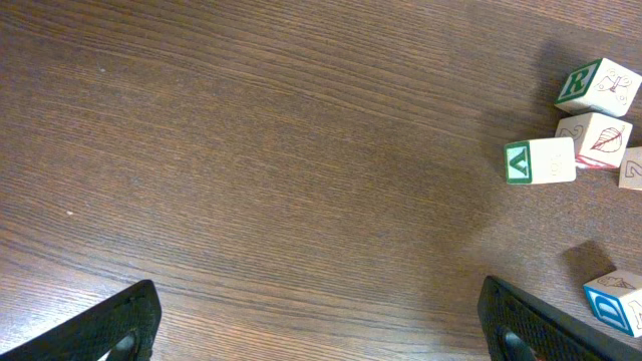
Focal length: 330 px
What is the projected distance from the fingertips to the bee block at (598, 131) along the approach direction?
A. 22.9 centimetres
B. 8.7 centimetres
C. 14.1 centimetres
C.
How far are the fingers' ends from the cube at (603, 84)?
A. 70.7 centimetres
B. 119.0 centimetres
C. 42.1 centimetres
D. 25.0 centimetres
D.
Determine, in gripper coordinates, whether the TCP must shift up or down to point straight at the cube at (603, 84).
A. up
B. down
A.
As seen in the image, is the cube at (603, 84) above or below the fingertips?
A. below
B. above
B.
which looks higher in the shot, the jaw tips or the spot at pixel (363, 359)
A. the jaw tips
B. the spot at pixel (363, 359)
A.
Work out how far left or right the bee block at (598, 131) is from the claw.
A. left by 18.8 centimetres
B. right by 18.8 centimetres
B.
